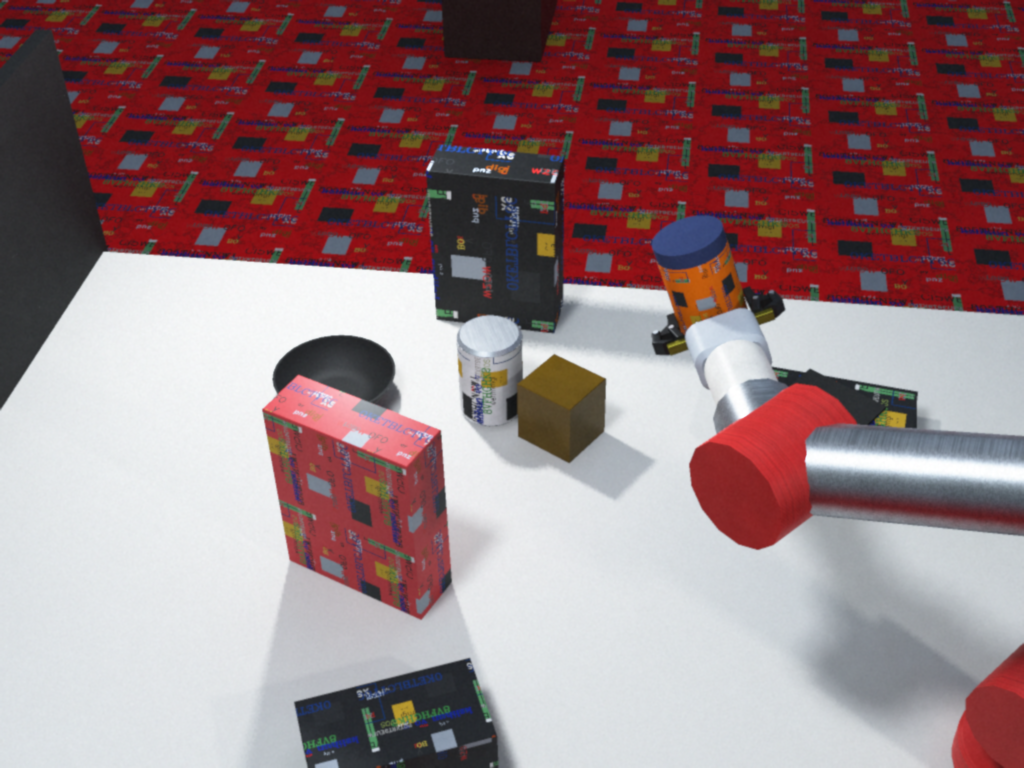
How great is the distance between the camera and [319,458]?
1265 millimetres

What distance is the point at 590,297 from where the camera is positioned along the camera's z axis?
1.742 meters

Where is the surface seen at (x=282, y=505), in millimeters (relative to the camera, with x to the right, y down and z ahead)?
(-229, 121, 1347)

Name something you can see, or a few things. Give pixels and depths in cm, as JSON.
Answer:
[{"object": "bowl", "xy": [339, 366], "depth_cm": 163.0}, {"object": "bottle", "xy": [698, 269], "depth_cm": 118.9}]

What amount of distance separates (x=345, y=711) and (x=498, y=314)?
63.9 centimetres

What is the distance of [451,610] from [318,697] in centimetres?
19.7

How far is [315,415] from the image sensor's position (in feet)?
4.126

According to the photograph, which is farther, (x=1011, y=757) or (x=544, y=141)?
(x=544, y=141)

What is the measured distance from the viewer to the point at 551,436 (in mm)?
1500

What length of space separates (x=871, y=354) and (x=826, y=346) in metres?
0.054

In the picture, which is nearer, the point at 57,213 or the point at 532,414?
the point at 532,414

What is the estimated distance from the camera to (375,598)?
4.458 feet

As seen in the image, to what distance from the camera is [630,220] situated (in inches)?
126.55

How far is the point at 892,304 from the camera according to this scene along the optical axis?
2.944 meters

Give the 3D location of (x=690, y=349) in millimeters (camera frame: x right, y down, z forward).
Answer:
(155, -30, 1175)

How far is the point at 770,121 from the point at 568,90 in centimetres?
55.9

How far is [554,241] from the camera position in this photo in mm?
1596

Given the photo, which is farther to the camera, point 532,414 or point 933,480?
point 532,414
